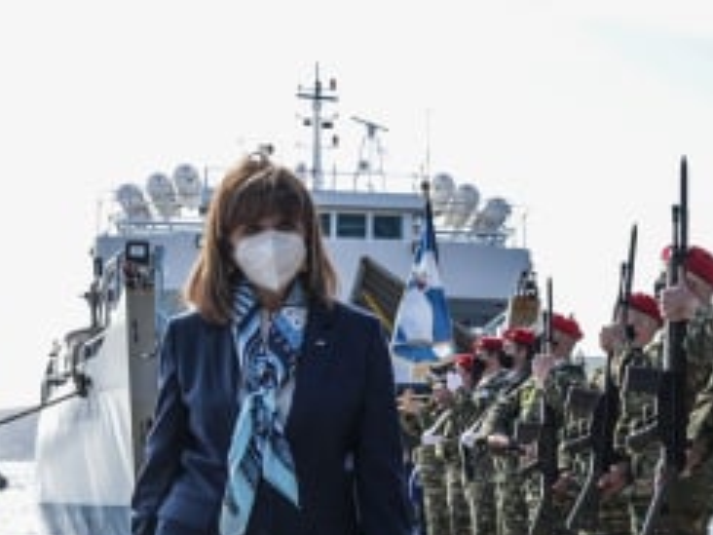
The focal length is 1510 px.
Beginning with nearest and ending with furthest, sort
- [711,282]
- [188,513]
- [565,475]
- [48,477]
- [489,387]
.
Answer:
[188,513]
[711,282]
[565,475]
[489,387]
[48,477]

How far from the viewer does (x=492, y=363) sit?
1203 centimetres

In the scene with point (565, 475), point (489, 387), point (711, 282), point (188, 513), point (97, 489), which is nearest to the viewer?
point (188, 513)

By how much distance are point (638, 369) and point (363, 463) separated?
277 cm

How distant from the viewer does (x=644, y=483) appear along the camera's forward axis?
20.9 ft

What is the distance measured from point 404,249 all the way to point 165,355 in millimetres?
25505

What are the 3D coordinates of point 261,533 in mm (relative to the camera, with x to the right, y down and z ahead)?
(-186, 524, 2991)

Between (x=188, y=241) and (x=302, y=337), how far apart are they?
25.5m

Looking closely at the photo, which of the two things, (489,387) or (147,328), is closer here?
(489,387)

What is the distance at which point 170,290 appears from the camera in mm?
27140

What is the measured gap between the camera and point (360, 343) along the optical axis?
323 centimetres

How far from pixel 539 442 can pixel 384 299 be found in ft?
49.2

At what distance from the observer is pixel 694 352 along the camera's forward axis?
526 cm

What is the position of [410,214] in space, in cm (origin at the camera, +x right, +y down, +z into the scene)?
(106, -103, 2965)

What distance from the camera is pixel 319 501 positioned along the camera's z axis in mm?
3079

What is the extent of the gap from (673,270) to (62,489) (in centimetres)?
2517

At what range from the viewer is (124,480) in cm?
2344

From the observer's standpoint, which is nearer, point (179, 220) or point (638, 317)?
point (638, 317)

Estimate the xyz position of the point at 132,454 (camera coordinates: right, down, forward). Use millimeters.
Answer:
(-3173, 2679, 21961)

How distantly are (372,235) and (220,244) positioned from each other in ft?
86.5

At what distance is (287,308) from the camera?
10.5ft

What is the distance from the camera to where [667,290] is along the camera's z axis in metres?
5.31
